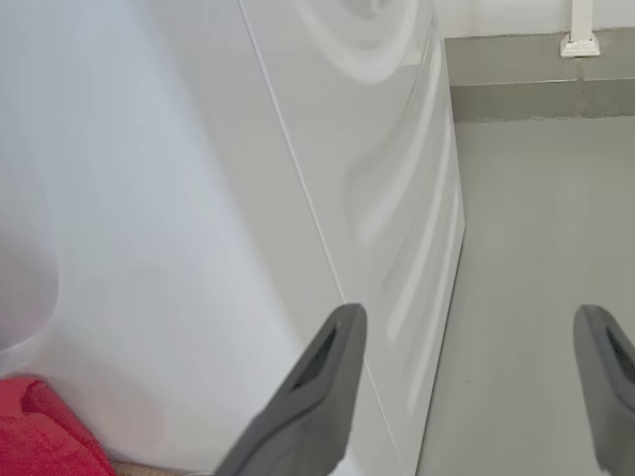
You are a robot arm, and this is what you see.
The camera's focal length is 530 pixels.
The camera sees the spot at (6, 305) at a depth of 13.7 inches.
The depth of the spot at (259, 112) is 8.8 inches.
From the camera's viewpoint, the closer of the spot at (121, 330) and the spot at (397, 110) is the spot at (121, 330).
